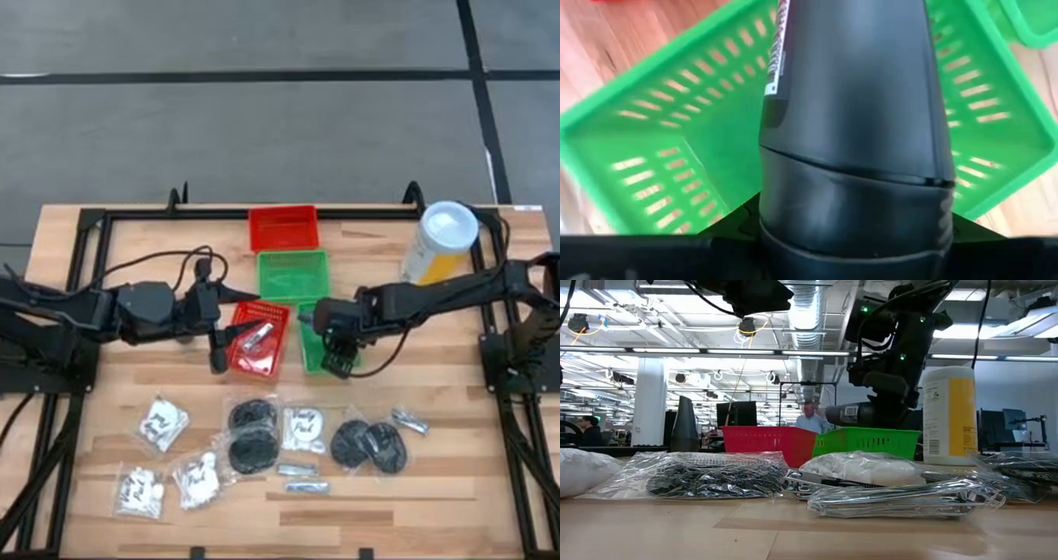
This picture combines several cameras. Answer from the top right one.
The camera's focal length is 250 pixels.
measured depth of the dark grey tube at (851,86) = 5.3 centimeters.
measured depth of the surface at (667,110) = 11.2 centimeters.
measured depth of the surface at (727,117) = 14.0 centimeters.
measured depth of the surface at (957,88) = 12.4 centimeters.
